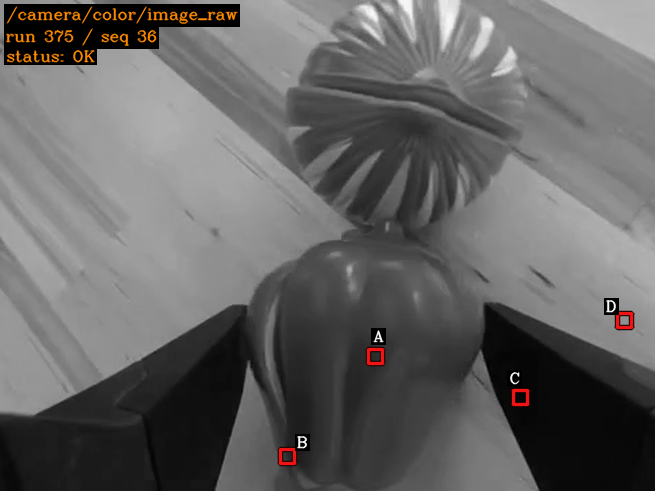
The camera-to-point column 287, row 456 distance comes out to 8.9 cm.
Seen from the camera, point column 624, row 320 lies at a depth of 10.7 cm.
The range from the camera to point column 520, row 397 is 8.8 cm.
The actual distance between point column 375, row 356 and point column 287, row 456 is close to 2.9 cm.
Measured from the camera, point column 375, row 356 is 8.0 cm away.
